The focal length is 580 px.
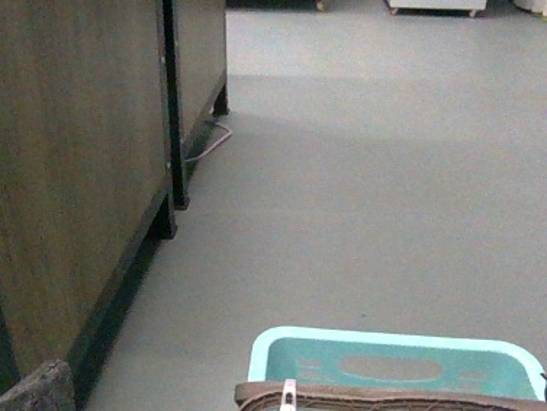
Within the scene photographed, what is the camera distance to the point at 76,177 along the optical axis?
0.705m

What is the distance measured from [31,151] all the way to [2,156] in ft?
0.188

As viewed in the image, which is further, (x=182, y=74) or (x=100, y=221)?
(x=182, y=74)

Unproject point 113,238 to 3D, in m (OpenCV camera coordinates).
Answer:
(-0.243, 0.051, 0.871)

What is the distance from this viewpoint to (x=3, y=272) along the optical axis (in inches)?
21.07

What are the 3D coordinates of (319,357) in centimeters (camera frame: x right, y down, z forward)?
(4.9, 16.3, 61.0)

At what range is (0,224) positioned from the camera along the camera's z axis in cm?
52.8

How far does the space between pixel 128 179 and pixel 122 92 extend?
136 mm

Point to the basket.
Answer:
(392, 368)

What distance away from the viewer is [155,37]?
1.054 m

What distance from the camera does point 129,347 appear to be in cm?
83.1

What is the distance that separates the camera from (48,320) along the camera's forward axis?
63.7 centimetres

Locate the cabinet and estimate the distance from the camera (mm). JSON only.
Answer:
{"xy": [31, 115], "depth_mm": 583}

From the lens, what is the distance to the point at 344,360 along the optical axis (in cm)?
61.1

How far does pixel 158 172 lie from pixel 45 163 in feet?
1.632

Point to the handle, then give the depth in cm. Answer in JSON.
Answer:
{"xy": [406, 400], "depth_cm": 37.7}

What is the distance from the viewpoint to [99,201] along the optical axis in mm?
796

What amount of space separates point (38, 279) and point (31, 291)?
0.018m
